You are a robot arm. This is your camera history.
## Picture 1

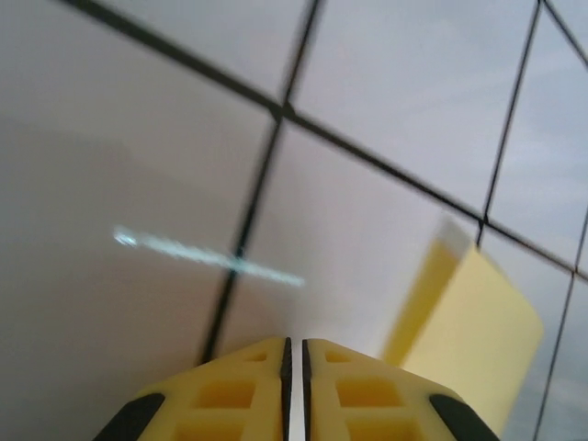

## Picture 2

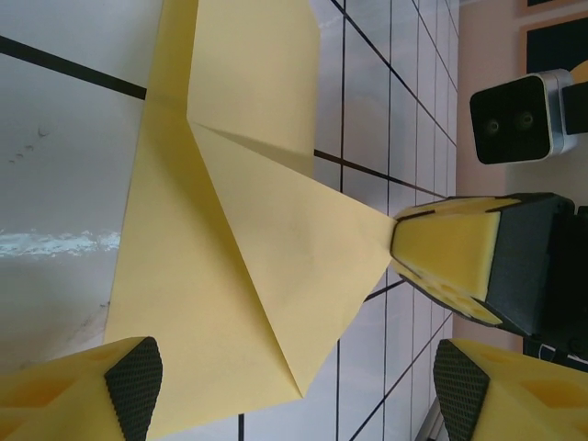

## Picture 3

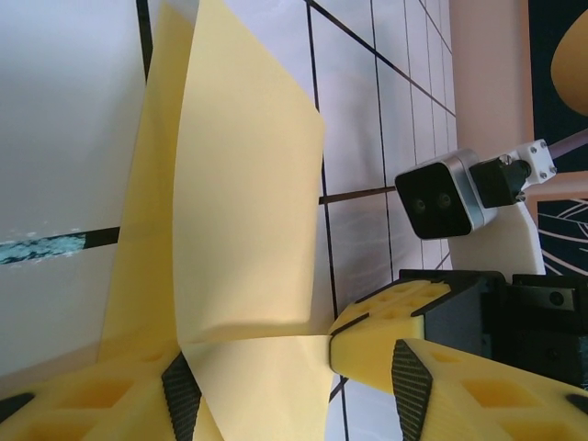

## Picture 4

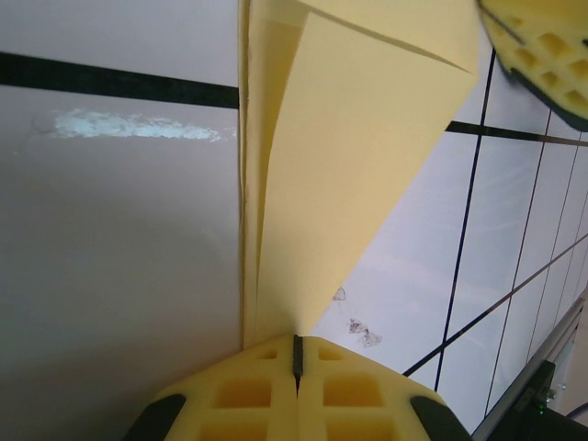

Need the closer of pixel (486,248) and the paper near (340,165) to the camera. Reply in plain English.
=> The paper near (340,165) is closest.
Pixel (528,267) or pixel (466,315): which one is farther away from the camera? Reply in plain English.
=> My answer is pixel (528,267).
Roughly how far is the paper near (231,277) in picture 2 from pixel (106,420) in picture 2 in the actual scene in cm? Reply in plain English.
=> The distance is about 8.4 cm.
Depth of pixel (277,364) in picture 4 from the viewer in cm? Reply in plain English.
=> That's 7.6 cm.
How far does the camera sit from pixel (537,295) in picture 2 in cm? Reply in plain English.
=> I'd say 15.1 cm.
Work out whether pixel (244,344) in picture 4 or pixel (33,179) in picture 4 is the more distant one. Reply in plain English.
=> Pixel (244,344) in picture 4 is farther.
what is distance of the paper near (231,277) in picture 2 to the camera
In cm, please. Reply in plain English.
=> Approximately 15.2 cm.
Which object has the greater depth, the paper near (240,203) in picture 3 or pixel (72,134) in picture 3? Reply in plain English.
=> The paper near (240,203) in picture 3 lies farther out.
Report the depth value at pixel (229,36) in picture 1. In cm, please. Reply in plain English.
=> About 8.3 cm.
